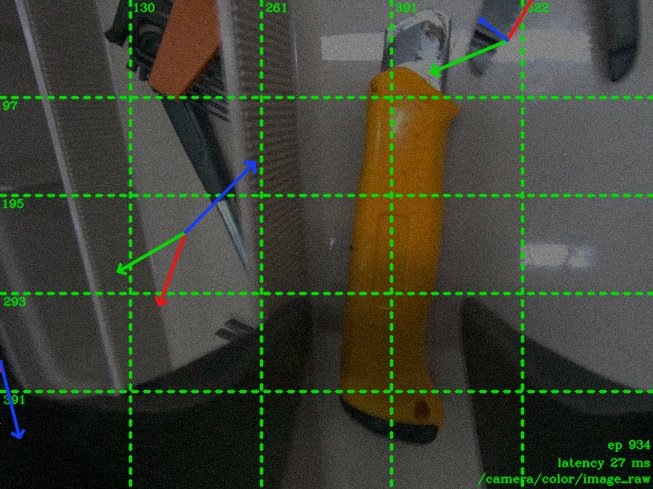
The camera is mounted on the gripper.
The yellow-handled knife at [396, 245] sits 13.6 cm from the camera.
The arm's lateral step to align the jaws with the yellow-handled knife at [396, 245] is 0.4 cm to the right.
